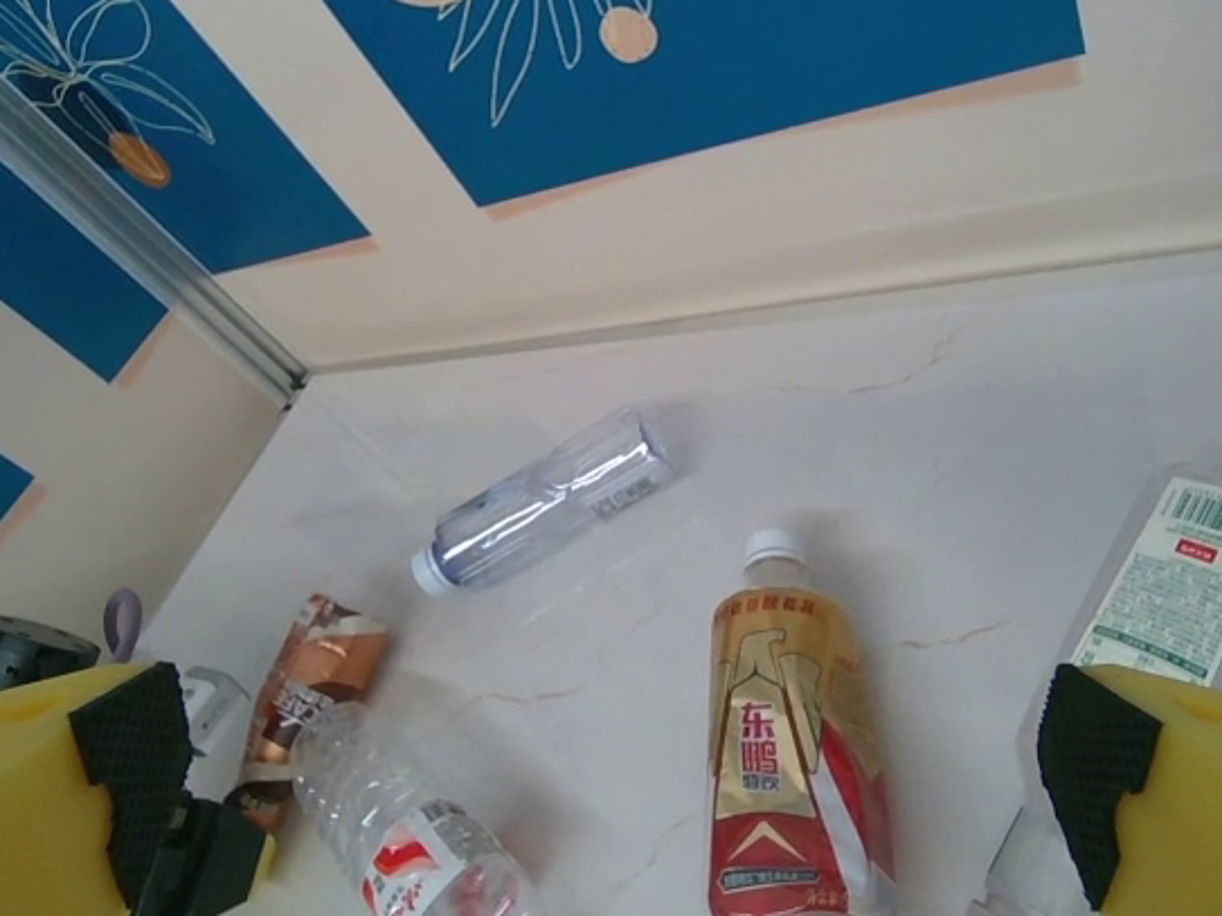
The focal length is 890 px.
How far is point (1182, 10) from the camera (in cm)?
40.7
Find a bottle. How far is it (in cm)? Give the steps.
Position in the image: (604, 469)
Opposite edges: (416, 579), (655, 440)
Apparent size = sqrt((655 - 416)^2 + (579 - 440)^2) = 276 px
True size ≈ 18.0 cm
Distance = focal length * true size / apparent size = 890 * 18.0 / 276 = 58.0 cm
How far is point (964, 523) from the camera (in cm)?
45.0
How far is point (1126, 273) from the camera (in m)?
0.50
